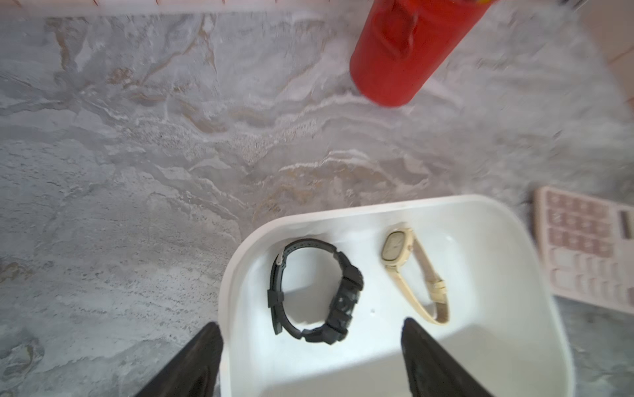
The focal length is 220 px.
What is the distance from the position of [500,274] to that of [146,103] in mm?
364

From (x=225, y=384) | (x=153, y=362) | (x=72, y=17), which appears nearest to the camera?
(x=225, y=384)

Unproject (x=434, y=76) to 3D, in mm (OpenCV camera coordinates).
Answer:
(158, -151, 284)

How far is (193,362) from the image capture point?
0.071 m

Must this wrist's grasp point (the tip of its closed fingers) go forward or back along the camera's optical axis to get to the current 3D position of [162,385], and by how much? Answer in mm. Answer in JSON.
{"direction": "back", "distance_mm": 33}

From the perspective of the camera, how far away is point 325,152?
0.772ft

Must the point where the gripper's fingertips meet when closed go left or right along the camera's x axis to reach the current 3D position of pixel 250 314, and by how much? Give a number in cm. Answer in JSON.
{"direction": "left", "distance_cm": 4.9}

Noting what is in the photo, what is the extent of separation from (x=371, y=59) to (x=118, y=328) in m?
0.310

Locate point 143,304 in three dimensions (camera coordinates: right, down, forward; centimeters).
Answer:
(-13.4, 7.6, 17.8)

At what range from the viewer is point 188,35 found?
9.41 inches

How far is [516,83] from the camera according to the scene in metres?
0.312

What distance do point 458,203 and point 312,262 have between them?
0.129 meters

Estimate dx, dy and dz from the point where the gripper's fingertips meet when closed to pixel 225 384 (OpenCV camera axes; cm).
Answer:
(-4.6, 4.0, 2.3)

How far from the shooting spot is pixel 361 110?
255mm

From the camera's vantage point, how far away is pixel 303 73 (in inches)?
9.95

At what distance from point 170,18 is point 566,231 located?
19.27 inches

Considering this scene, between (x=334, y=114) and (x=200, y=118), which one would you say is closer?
(x=200, y=118)

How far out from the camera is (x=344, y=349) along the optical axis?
19.3 cm

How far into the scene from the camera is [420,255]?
21.4 cm

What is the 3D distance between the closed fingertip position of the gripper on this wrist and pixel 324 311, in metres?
0.109

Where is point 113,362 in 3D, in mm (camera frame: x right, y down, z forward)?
(-149, 112, 166)

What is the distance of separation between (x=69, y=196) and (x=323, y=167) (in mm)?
221

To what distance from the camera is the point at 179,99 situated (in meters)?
0.221

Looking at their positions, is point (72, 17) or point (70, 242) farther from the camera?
point (72, 17)

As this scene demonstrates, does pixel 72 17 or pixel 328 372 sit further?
pixel 72 17

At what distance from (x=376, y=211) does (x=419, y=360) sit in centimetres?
9.5

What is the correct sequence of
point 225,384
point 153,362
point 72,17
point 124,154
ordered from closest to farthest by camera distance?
point 225,384
point 153,362
point 124,154
point 72,17
